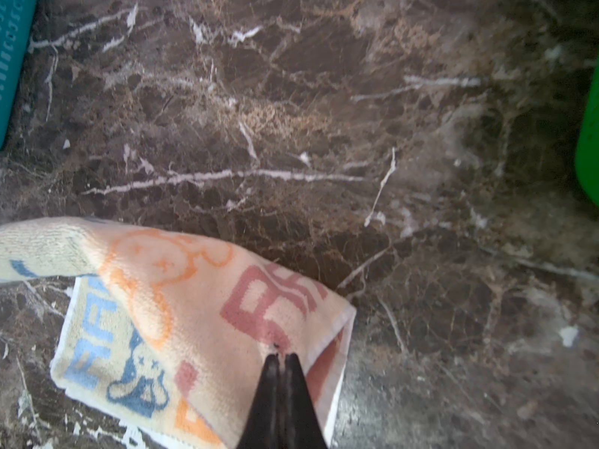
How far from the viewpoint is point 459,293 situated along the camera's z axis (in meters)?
0.17

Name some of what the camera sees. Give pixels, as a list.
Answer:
- cloth [195,303]

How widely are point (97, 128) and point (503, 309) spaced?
37.4 cm

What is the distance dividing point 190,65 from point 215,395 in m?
0.25

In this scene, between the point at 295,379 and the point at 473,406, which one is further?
the point at 473,406

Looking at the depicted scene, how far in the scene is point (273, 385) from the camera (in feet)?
0.25

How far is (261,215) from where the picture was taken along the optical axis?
0.20 meters

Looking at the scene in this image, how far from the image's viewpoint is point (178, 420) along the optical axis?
7.90 inches

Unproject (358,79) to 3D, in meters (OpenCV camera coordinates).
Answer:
(0.043, -0.102, 0.193)

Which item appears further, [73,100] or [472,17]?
[73,100]

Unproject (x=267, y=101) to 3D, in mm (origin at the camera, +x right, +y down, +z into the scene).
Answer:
(-27, -95, 207)

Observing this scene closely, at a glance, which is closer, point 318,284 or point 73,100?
point 318,284

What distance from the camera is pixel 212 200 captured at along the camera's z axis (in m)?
0.21

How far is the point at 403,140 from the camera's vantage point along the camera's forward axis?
0.18 m

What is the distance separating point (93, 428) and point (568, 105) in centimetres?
44.6

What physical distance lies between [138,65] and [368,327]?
1.000ft

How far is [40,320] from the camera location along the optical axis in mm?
247

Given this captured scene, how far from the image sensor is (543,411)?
6.38 inches
